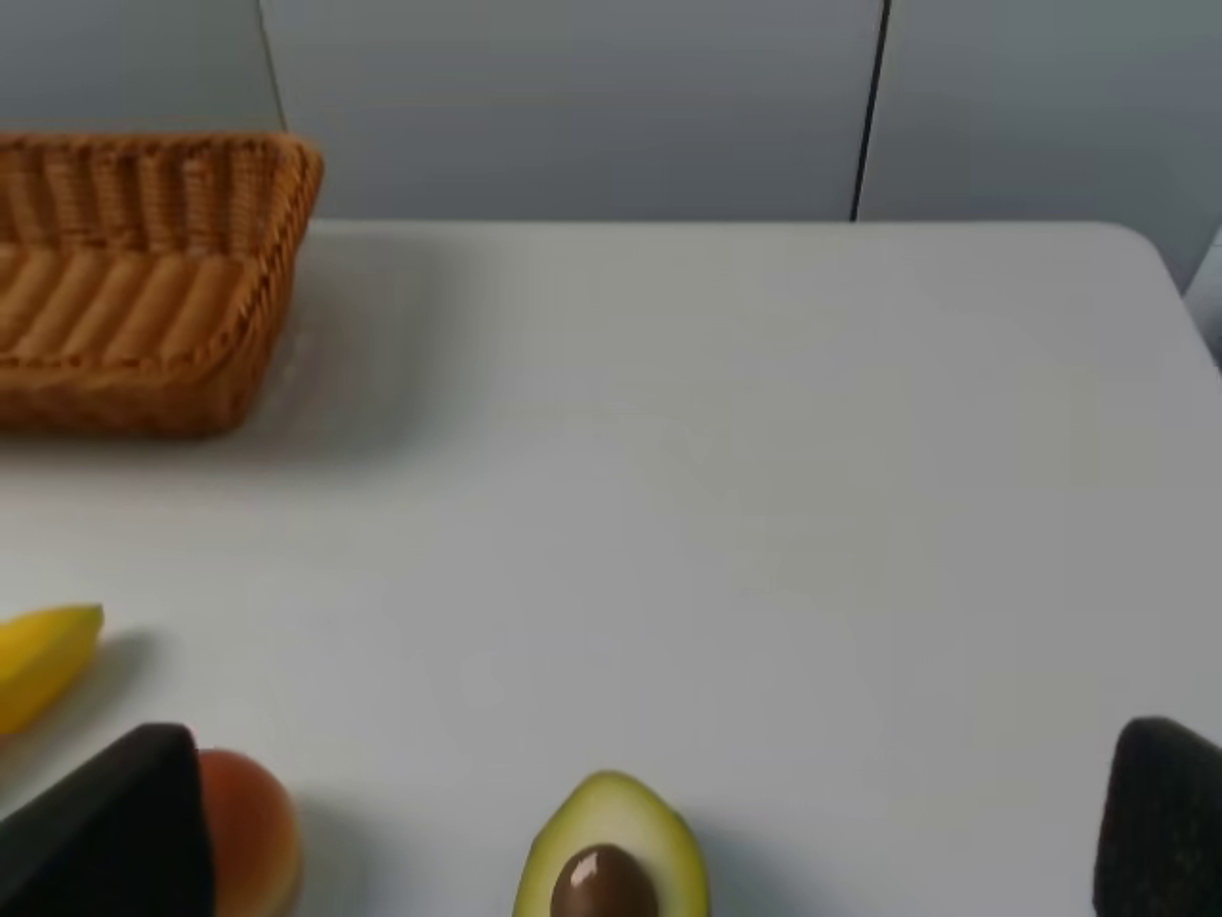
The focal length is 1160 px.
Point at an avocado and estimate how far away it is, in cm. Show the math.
Pixel: (617, 854)
Edge pixels: (531, 844), (697, 844)
Size in the image = 697 - 531 = 166 px
Actual size ≈ 5.7 cm
Distance = focal length * actual size / size in the image = 1160 * 5.7 / 166 = 39.8 cm
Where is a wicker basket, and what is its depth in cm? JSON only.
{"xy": [149, 247], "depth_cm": 64.1}
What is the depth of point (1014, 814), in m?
0.428
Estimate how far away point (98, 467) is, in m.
0.542
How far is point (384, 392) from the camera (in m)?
0.576
